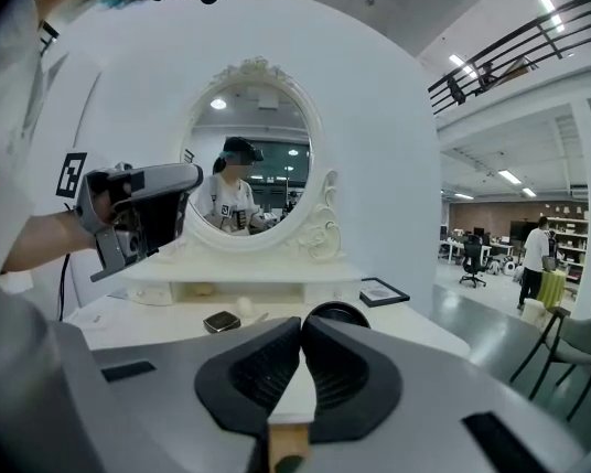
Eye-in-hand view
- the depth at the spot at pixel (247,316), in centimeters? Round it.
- It's 39 cm away.
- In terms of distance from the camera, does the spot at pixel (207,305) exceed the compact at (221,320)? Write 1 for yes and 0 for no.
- 1
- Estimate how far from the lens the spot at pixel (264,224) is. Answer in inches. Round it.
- Somewhere near 23 in.
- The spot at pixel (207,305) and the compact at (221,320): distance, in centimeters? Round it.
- Best guess: 13 cm.
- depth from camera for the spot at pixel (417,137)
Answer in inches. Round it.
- Maybe 23 in.
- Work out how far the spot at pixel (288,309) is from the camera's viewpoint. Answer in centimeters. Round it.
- 44 cm, roughly.
